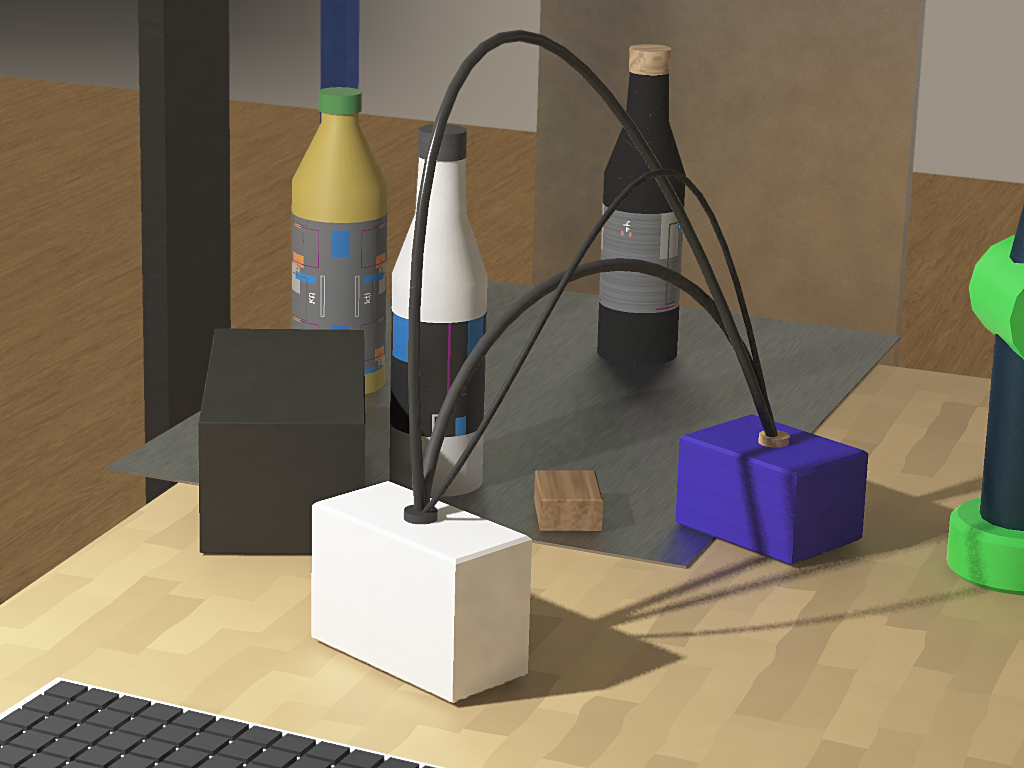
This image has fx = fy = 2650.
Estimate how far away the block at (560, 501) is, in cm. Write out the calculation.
True size ~ 4.2 cm
Edge pixels: (534, 501), (602, 501)
Size in the image = 602 - 534 = 68 px
Depth = focal length * true size / size in the image = 2650 * 4.2 / 68 = 163.7 cm
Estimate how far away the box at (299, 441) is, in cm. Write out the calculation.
True size ~ 9.7 cm
Edge pixels: (199, 441), (364, 441)
Size in the image = 364 - 199 = 165 px
Depth = focal length * true size / size in the image = 2650 * 9.7 / 165 = 155.8 cm
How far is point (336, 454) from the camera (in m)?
1.559
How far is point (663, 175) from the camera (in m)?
1.515
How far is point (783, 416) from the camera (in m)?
1.850
